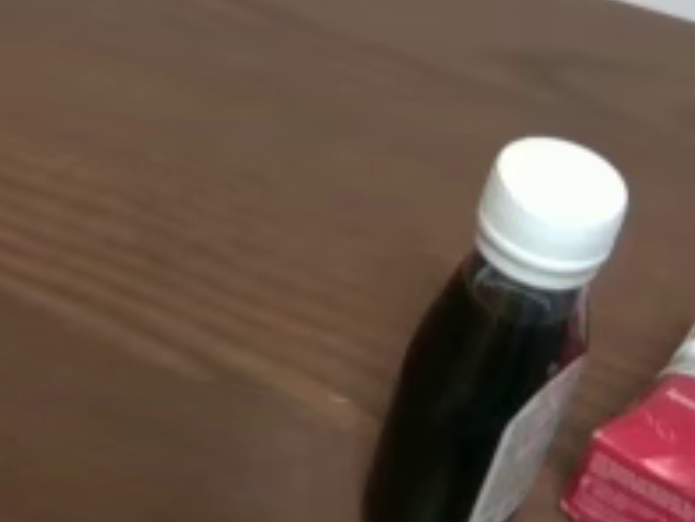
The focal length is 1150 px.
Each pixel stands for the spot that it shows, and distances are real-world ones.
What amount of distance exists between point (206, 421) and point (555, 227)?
0.424 feet

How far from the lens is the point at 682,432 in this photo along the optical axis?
1.022ft

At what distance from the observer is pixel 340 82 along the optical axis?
484 mm

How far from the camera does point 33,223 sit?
1.231ft

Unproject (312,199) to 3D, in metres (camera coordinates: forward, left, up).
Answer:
(0.416, 0.013, 0.023)

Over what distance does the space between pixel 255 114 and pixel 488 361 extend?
0.700 feet

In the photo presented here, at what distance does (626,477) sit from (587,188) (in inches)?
3.80

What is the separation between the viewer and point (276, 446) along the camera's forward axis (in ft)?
1.07

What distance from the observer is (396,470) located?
0.29 meters

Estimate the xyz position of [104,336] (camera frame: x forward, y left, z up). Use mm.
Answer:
(344, 73, -22)

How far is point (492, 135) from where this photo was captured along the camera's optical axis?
47.5 centimetres

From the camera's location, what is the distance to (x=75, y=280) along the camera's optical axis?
359 millimetres

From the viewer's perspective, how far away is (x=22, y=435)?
0.31 metres

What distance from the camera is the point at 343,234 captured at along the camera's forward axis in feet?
1.33

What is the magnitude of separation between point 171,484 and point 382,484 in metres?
0.06

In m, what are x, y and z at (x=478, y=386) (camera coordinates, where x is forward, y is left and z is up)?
(0.270, -0.029, -0.028)
